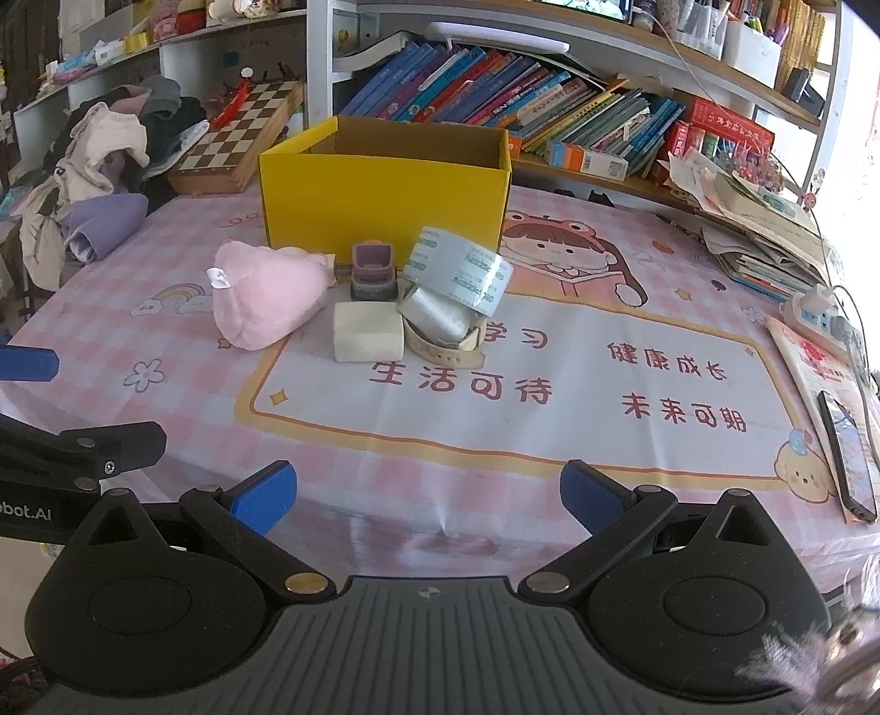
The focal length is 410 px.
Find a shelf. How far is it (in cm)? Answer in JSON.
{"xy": [523, 105], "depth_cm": 61.2}
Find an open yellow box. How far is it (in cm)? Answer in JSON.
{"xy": [385, 193], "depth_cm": 34.7}
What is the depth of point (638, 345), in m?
0.350
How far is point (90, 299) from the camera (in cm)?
35.6
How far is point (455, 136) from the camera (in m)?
0.482
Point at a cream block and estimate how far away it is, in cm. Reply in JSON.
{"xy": [366, 331], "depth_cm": 29.3}
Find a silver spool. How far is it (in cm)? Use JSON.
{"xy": [440, 317], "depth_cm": 30.2}
